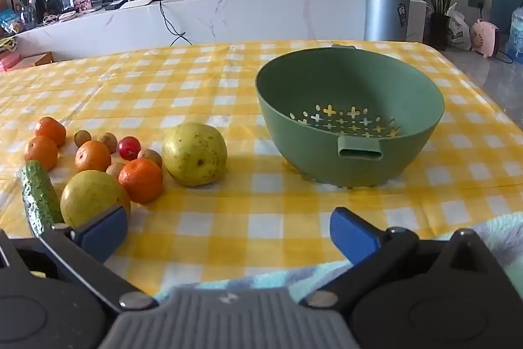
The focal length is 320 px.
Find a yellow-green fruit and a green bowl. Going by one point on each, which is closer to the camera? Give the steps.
Yellow-green fruit: at (193, 149), depth ≈ 28.1 cm
Green bowl: at (350, 117), depth ≈ 38.8 cm
Depths: 28.1 < 38.8
Answer: yellow-green fruit
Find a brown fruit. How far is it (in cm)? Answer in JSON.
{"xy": [146, 153], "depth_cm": 32.8}
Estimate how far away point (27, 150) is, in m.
0.339
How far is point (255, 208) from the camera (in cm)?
28.4
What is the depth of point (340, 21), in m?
1.700
